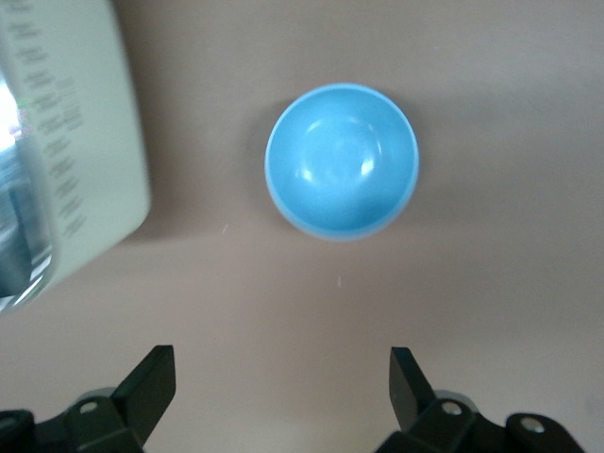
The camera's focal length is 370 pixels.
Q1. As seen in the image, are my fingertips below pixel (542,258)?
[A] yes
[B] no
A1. [A] yes

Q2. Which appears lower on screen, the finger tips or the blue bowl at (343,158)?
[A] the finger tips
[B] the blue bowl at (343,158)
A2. [A] the finger tips

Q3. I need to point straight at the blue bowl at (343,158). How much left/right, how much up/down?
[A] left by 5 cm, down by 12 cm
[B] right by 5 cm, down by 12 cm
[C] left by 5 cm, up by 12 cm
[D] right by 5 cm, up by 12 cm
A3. [D] right by 5 cm, up by 12 cm

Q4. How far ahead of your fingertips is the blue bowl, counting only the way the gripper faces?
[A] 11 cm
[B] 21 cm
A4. [B] 21 cm

